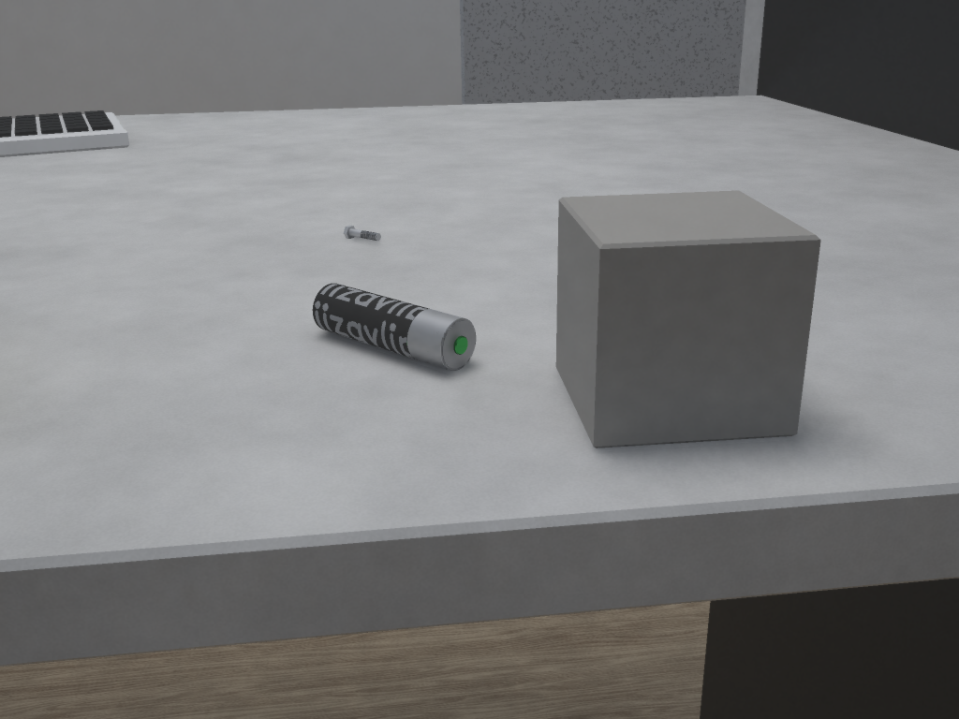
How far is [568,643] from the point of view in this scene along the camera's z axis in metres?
1.64

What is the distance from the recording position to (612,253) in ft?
0.80

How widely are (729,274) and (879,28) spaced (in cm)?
65.6

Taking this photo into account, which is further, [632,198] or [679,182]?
[679,182]

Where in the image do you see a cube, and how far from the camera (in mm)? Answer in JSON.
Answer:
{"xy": [683, 316], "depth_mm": 254}

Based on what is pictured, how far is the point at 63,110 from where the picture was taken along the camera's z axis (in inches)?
137.38

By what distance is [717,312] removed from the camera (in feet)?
0.83

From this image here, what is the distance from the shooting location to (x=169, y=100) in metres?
3.64

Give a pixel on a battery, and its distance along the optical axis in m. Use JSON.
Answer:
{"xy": [395, 326], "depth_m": 0.325}

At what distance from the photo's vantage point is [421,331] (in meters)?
0.32

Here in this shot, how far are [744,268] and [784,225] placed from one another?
2.1 centimetres

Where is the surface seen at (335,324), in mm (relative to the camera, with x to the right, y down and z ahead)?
(-52, -13, 345)

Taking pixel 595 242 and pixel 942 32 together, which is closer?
pixel 595 242

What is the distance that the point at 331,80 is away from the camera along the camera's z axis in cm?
389.6

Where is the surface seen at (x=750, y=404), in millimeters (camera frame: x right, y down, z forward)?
(76, 13, 266)

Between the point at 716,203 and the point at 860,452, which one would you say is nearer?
the point at 860,452

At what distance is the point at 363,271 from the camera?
0.43 meters

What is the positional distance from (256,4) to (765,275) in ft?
12.45

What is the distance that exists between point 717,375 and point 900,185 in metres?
0.40
